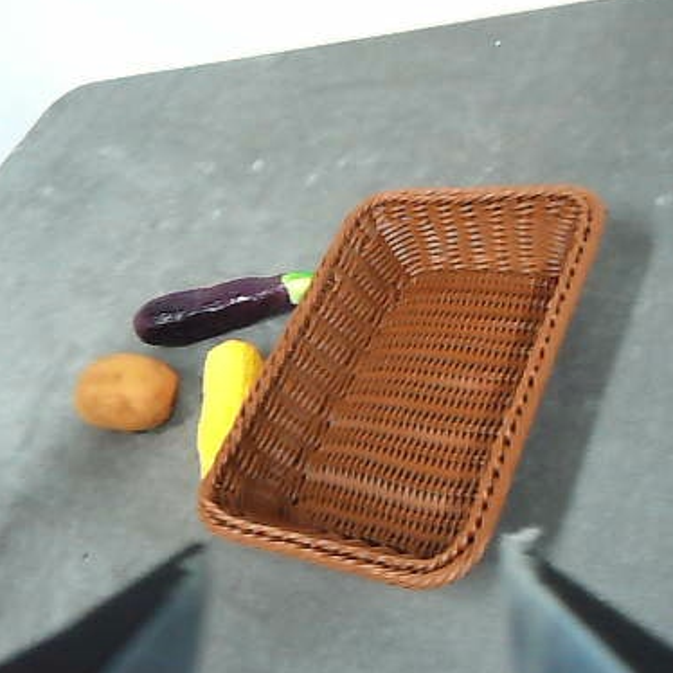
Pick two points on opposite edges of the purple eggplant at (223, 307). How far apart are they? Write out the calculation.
Actual size ≈ 3.8 cm
Endpoints: (219, 284), (228, 330)
Size in the image = √((228 − 219)² + (330 − 284)²) = 47 px
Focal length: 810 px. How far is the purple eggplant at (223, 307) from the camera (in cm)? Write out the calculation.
Distance from the camera = focal length × actual size / size in the image = 810 × 3.8 / 47 = 65.5 cm
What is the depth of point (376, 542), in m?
0.495
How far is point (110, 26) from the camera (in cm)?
98.8
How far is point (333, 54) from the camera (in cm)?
88.6
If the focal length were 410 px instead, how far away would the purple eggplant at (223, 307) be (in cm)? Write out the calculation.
Distance from the camera = focal length × actual size / size in the image = 410 × 3.8 / 47 = 33.1 cm
